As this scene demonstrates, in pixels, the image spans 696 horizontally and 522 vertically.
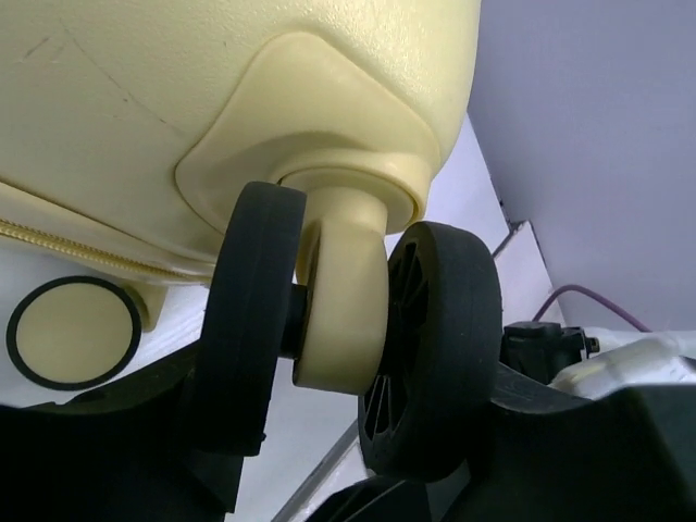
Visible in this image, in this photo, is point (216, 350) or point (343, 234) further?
point (343, 234)

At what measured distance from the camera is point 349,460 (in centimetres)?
37.0

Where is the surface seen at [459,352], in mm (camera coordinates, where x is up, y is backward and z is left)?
(-14, -69, -18)

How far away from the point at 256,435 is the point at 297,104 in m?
0.070

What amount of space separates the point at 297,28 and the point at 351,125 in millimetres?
24

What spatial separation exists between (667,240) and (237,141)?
2.146 feet

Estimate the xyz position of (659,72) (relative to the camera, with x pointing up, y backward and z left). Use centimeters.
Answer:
(22.8, -49.2, -36.0)

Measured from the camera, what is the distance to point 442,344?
0.069 m

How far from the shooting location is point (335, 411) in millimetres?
368

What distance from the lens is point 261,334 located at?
6.8cm

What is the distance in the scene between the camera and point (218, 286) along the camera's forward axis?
0.226ft

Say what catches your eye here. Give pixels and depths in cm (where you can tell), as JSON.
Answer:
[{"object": "twin caster wheel", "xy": [336, 326], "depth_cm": 8.4}, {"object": "zipper", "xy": [62, 243]}]

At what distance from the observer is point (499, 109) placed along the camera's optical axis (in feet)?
2.024

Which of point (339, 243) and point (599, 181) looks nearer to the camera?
point (339, 243)

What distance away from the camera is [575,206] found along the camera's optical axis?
2.038 ft

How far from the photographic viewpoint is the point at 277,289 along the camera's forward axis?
0.072 metres

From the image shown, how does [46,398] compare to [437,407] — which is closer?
[437,407]

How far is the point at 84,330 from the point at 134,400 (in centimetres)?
16.1
